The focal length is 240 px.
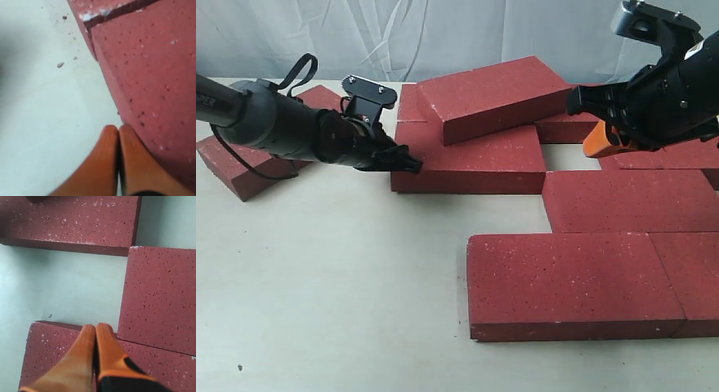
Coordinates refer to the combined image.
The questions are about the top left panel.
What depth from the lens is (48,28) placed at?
18.7 centimetres

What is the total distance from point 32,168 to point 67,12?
0.382ft

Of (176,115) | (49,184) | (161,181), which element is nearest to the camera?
(161,181)

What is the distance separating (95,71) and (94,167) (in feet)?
0.321

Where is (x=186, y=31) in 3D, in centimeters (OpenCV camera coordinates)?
(4.2, -3.2, 11.1)

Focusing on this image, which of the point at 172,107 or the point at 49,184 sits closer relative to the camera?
the point at 172,107

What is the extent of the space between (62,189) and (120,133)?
0.137 feet

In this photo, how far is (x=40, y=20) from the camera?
19.0 centimetres

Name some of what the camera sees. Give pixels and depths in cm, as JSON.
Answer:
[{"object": "flat brick", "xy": [190, 86], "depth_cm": 10.0}]

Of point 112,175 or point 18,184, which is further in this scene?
point 18,184

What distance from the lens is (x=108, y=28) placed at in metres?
0.123

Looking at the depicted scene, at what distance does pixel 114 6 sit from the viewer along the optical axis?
127 mm

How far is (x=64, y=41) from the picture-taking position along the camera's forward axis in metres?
0.181

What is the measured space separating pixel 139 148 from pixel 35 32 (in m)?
0.134

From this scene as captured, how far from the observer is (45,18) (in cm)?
19.0

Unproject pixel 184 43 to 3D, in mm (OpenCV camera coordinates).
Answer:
(40, -25, 109)

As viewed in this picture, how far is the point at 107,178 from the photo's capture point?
75mm

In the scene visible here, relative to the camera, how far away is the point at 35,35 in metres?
0.186
